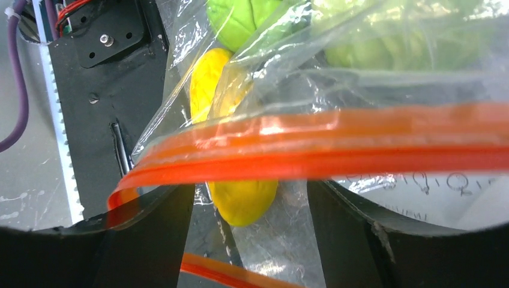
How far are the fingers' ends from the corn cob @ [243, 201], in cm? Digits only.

1.9

